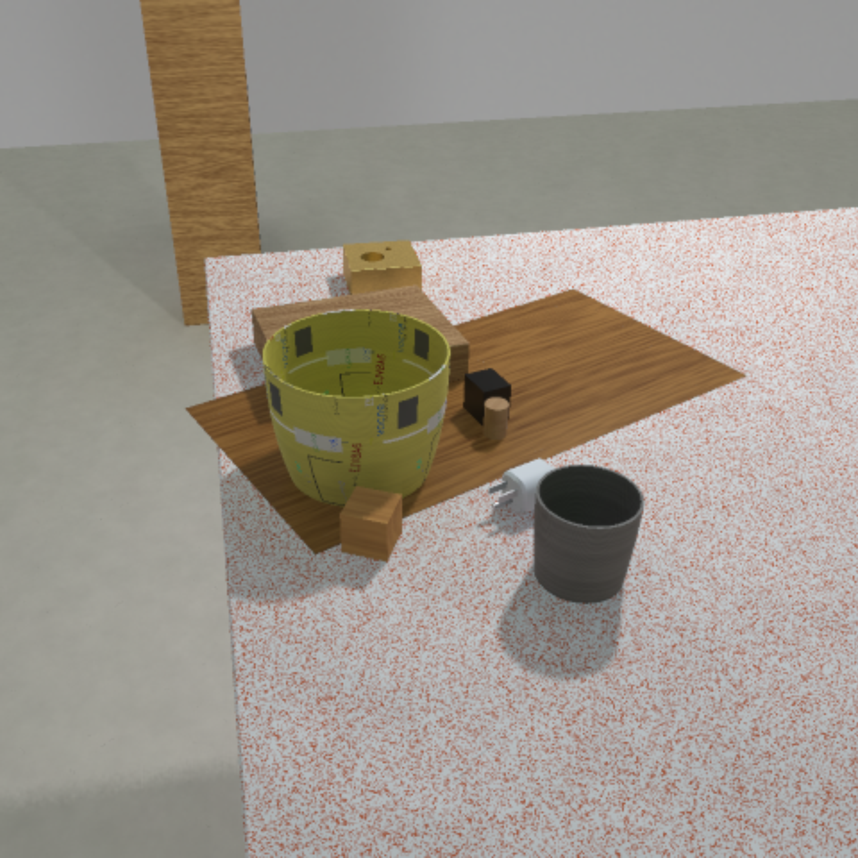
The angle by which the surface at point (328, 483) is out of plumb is 12 degrees.
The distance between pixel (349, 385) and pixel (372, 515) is 18cm.
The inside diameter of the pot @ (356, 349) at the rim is 14cm.
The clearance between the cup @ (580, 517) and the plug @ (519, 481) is 3cm.
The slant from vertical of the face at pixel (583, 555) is 3 degrees.
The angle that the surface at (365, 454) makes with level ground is 84 degrees.
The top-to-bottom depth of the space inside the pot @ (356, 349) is 10cm.
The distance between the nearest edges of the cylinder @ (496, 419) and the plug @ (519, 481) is 7cm.
